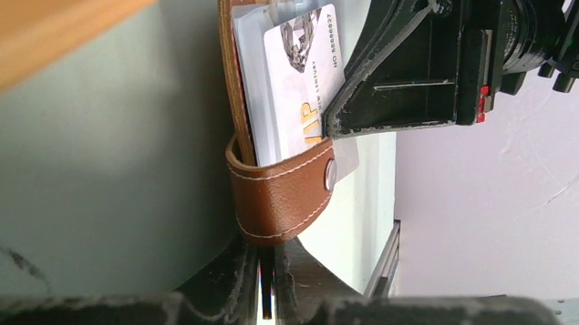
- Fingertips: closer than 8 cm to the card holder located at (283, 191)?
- Yes
